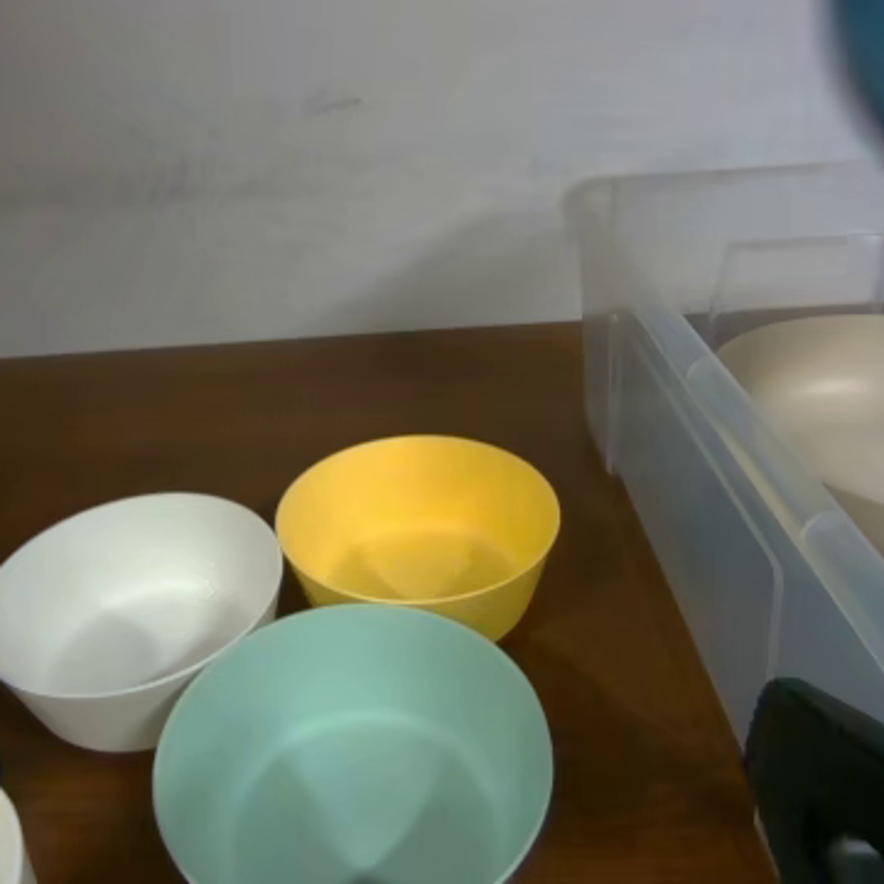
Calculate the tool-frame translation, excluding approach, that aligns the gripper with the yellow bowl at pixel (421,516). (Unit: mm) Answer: Right: 21 millimetres and down: 136 millimetres.
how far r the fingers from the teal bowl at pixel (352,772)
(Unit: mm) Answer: Roughly 202 millimetres.
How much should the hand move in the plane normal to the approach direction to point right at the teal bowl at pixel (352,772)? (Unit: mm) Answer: Left: 9 millimetres and down: 155 millimetres.
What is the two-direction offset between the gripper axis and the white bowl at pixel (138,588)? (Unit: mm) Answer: Left: 110 millimetres and down: 148 millimetres.
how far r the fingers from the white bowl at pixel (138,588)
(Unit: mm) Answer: Roughly 293 millimetres.
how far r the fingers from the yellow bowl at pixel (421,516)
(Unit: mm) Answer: Roughly 303 millimetres.
